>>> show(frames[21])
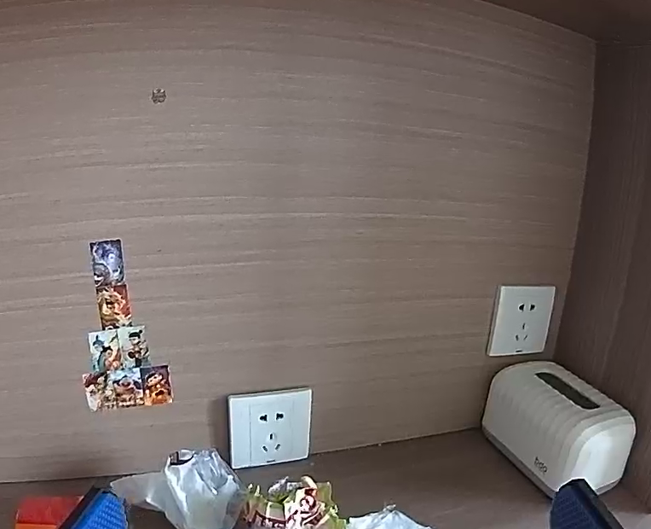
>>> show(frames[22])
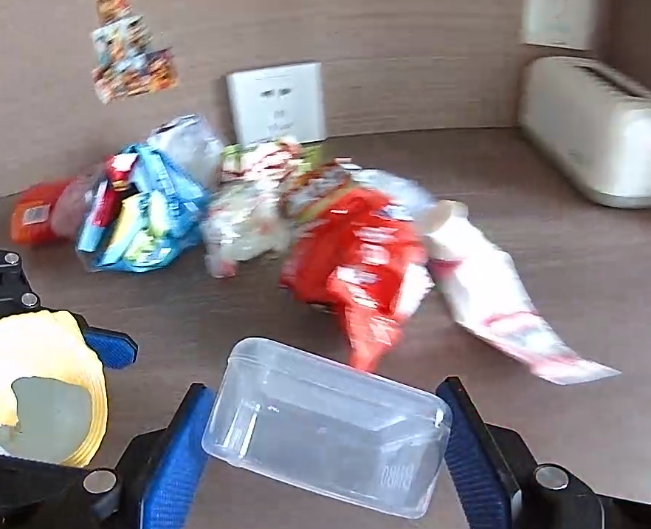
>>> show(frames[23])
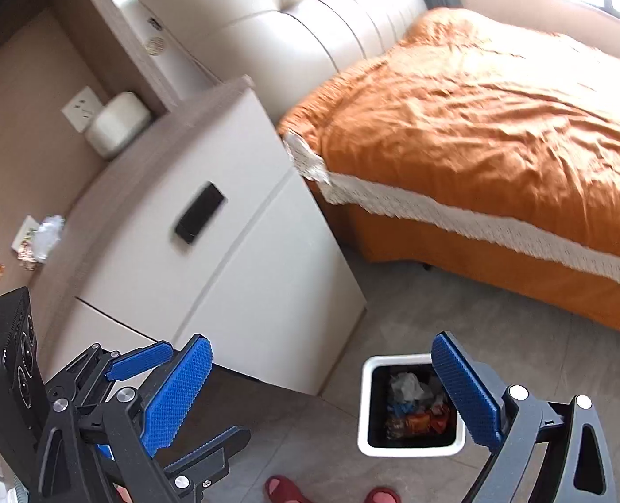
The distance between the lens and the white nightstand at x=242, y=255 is 38 centimeters.
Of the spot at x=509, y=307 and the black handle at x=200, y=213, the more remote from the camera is the spot at x=509, y=307.
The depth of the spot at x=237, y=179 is 34 centimeters.
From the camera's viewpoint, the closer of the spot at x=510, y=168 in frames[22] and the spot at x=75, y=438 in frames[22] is the spot at x=75, y=438 in frames[22].
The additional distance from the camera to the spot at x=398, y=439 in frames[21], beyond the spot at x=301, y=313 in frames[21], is 8 centimeters.
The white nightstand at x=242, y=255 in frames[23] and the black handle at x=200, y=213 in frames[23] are 10 centimeters apart.
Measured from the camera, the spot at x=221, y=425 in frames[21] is 51 centimeters away.
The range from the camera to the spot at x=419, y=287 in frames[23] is 87 centimeters.
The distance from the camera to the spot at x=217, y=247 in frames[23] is 34 centimeters.
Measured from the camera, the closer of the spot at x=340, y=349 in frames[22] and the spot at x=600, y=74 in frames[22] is the spot at x=340, y=349 in frames[22].
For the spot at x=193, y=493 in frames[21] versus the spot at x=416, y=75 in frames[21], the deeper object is the spot at x=416, y=75 in frames[21].
